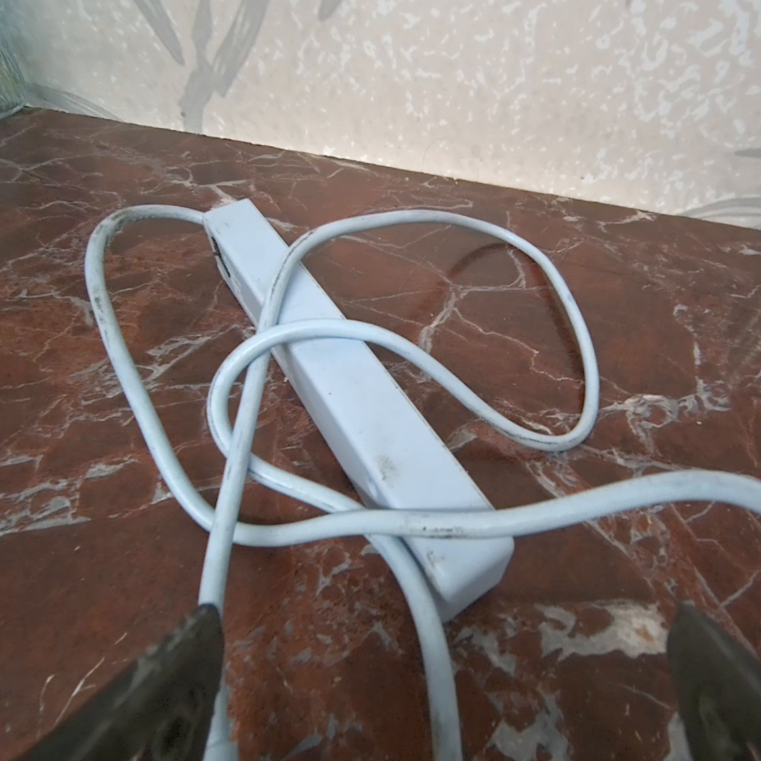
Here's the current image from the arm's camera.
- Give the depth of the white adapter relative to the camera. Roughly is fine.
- 6 in.
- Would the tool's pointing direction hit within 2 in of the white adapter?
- Yes.
